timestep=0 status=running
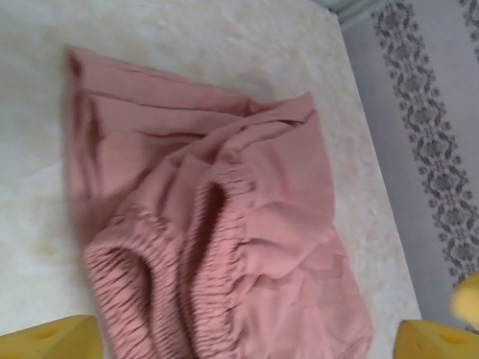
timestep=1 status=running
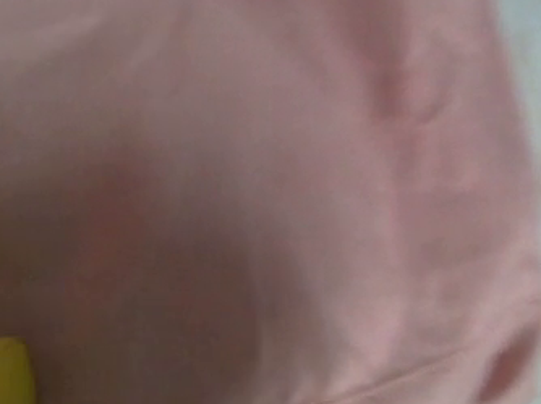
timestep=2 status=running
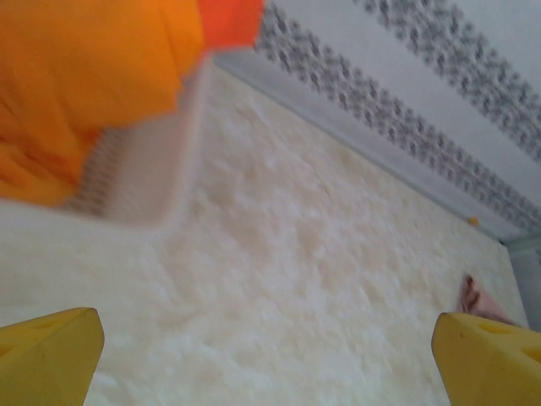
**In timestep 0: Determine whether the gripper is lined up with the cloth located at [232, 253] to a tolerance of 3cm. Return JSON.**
{"result": false}

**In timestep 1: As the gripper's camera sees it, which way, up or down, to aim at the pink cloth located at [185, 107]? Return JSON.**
{"result": "up"}

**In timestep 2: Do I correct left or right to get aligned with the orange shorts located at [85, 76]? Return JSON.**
{"result": "left"}

